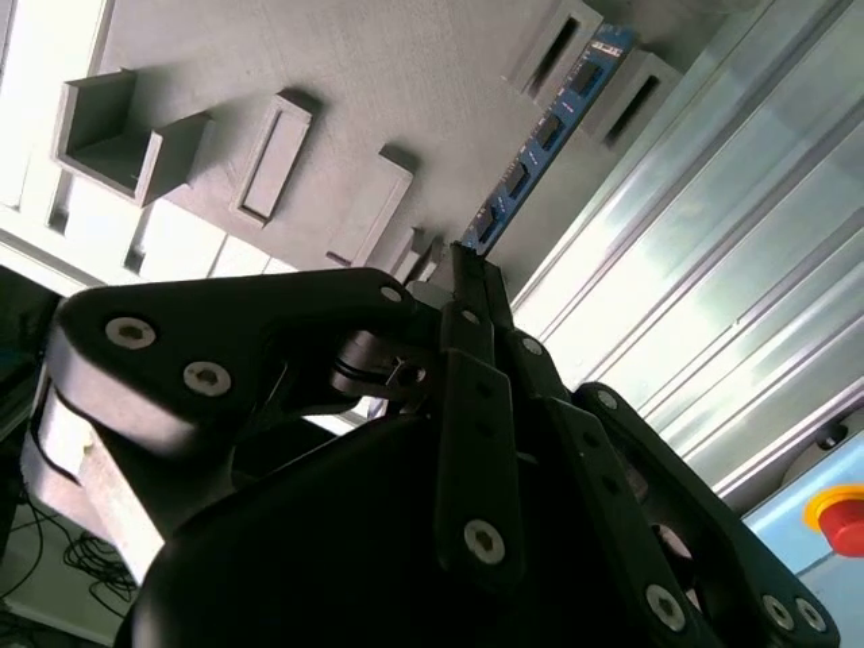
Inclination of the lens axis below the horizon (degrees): 57 deg
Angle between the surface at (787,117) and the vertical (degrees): 87 deg
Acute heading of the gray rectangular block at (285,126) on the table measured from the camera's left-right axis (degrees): 60 deg
